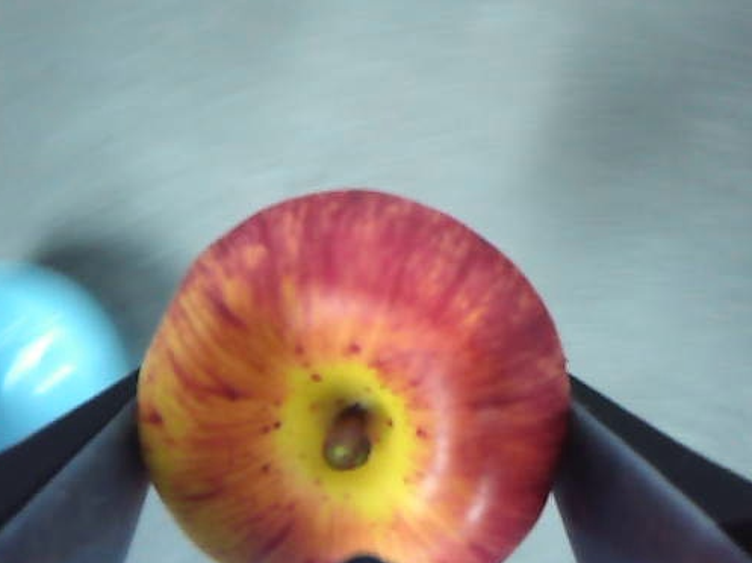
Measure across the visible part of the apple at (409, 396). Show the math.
Real size: about 6.6 cm
Endpoints: (140, 399), (566, 395)
Apparent size = sqrt((566 - 140)^2 + (399 - 395)^2) = 426 px
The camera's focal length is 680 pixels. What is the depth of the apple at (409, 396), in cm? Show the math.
Distance from the camera = focal length * real size / apparent size = 680 * 6.6 / 426 = 10.5 cm
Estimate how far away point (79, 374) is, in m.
0.362
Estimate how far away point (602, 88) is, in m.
0.325
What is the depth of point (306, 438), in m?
0.096
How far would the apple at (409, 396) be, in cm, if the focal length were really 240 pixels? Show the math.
Distance from the camera = focal length * real size / apparent size = 240 * 6.6 / 426 = 3.7 cm
